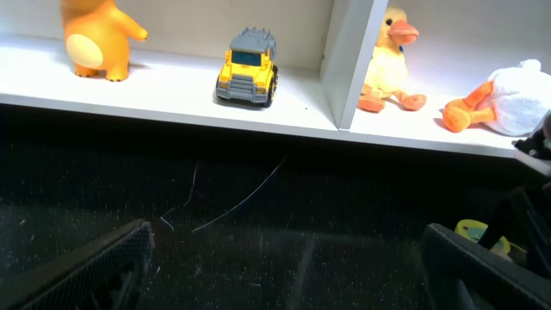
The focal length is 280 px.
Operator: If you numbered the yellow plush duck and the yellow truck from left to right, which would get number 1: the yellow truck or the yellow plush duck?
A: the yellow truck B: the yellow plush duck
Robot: A
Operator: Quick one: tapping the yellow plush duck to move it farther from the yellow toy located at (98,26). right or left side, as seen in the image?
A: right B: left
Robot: B
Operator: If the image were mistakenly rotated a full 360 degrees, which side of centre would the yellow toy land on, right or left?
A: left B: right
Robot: A
